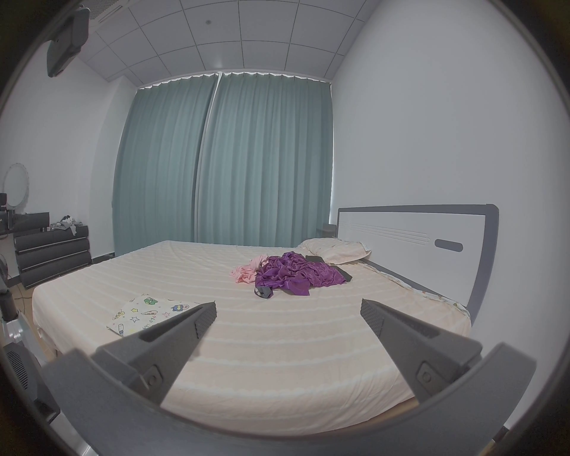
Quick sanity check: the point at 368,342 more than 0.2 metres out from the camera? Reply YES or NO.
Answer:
YES.
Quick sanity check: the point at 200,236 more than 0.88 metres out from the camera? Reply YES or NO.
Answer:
YES.
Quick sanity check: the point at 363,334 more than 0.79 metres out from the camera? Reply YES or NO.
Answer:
NO.
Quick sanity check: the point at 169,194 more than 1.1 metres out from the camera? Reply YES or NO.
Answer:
YES.
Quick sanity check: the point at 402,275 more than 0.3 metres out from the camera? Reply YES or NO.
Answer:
YES.
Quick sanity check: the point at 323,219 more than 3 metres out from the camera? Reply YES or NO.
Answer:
NO.
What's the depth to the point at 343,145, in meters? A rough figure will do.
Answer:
1.7
